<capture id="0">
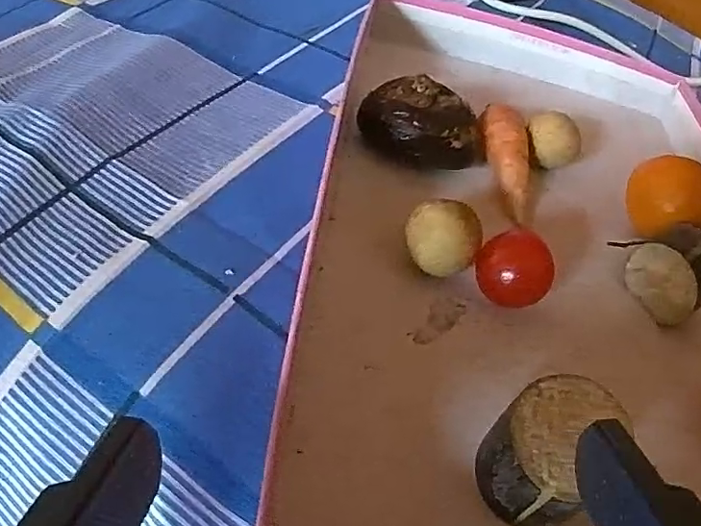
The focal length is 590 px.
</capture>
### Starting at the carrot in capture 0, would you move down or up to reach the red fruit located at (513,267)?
down

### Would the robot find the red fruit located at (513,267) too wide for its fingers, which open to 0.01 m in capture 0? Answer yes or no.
yes

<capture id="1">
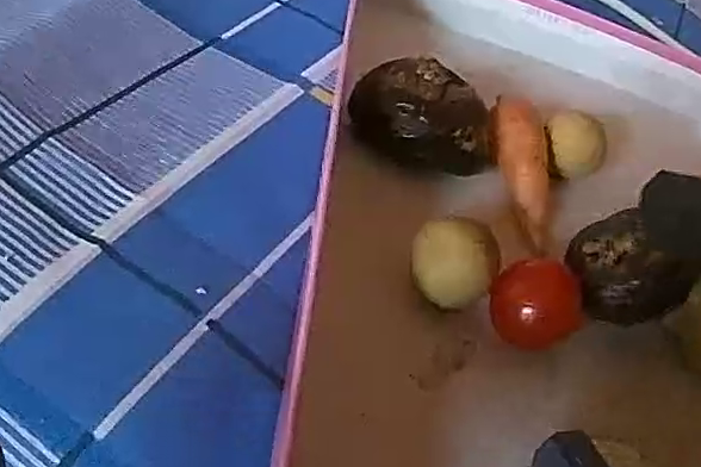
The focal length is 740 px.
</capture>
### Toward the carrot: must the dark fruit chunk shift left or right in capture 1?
right

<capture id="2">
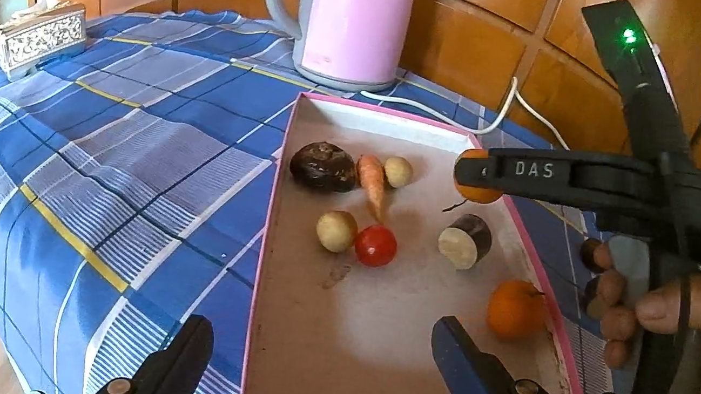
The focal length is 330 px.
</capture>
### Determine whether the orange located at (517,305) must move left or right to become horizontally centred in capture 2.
left

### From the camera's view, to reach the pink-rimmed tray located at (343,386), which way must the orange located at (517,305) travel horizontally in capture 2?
left

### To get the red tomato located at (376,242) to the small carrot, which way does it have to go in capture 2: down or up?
up

